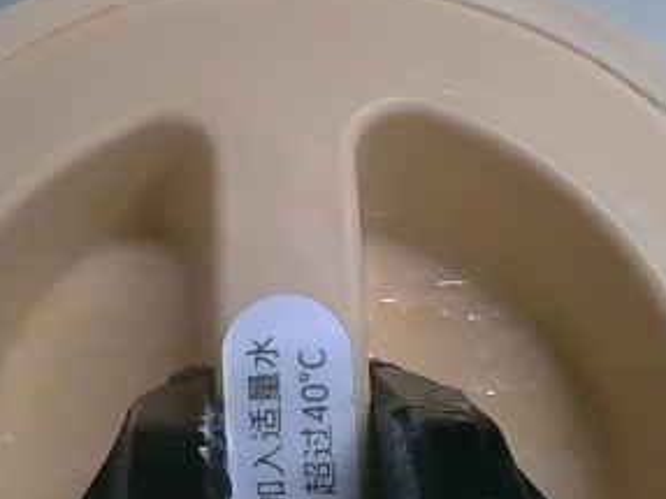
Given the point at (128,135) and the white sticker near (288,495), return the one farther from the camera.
the point at (128,135)
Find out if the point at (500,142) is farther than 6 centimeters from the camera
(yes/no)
yes
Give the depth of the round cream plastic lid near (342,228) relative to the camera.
about 10.0 centimeters
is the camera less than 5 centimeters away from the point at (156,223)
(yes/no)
no
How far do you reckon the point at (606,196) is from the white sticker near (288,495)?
about 5.2 centimeters
